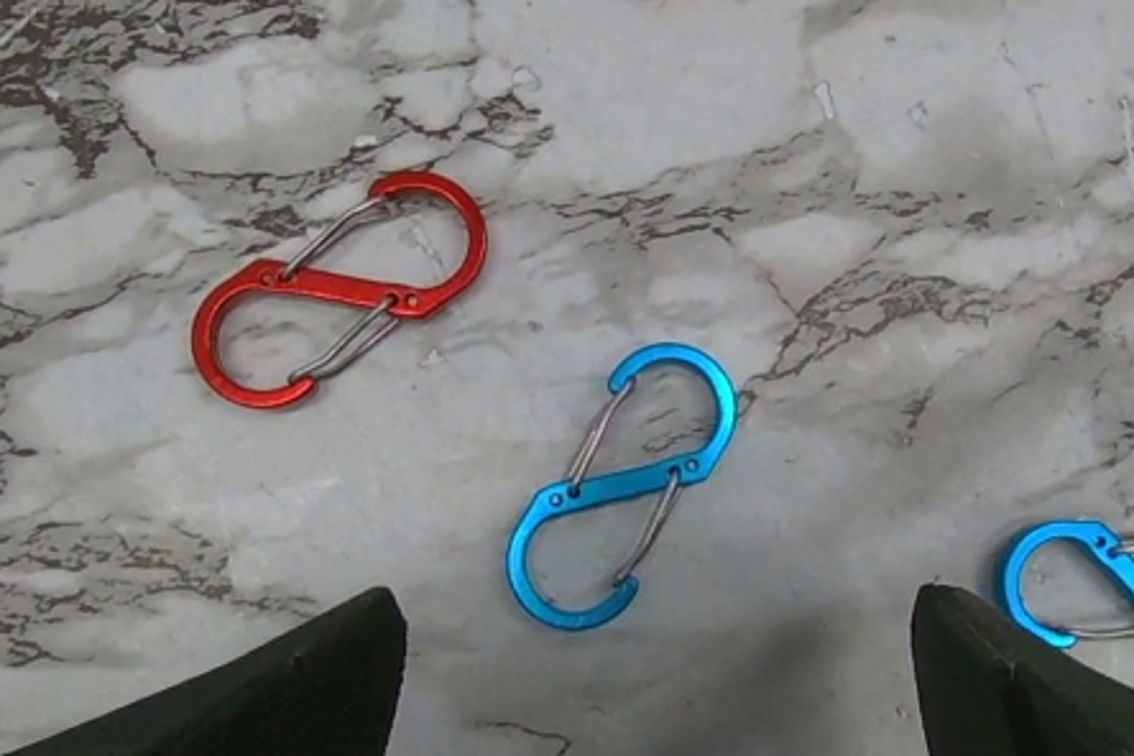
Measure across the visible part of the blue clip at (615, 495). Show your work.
Real size ≈ 5.2 cm
Edges: (538, 619), (705, 353)
Size in the image = √((705 - 538)² + (619 - 353)²) = 314 px
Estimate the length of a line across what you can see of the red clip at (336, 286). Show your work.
Real size ≈ 1.9 cm
Edges: (309, 244), (374, 344)
Size in the image = √((374 - 309)² + (344 - 244)²) = 119 px
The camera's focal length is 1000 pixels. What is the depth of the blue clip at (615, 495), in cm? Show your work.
Distance = focal length × real size / size in the image = 1000 × 5.2 / 314 = 16.6 cm
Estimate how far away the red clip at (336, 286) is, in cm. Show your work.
Distance = focal length × real size / size in the image = 1000 × 1.9 / 119 = 16.0 cm
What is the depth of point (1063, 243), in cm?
18.1
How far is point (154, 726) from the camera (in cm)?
9.1
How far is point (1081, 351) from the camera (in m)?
0.181
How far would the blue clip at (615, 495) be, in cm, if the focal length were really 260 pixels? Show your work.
Distance = focal length × real size / size in the image = 260 × 5.2 / 314 = 4.3 cm
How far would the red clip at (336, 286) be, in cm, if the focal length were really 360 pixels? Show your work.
Distance = focal length × real size / size in the image = 360 × 1.9 / 119 = 5.7 cm
